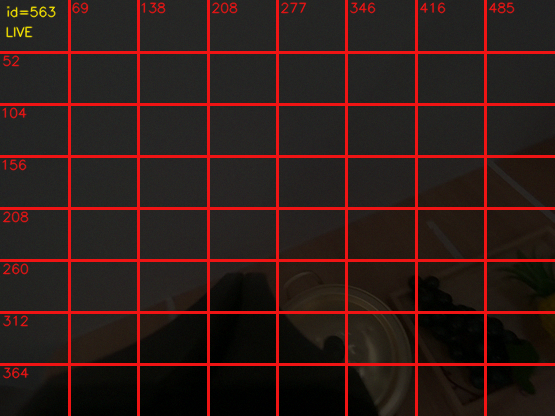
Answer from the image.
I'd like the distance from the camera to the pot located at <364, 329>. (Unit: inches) 16.3
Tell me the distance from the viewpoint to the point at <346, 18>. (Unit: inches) 12.3
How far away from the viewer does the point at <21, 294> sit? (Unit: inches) 17.2
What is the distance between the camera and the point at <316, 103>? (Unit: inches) 14.9
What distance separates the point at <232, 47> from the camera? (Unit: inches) 11.6
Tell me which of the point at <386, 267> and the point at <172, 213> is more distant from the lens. point at <386, 267>
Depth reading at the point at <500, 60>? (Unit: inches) 17.0
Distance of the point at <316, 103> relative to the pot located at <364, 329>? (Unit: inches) 10.9
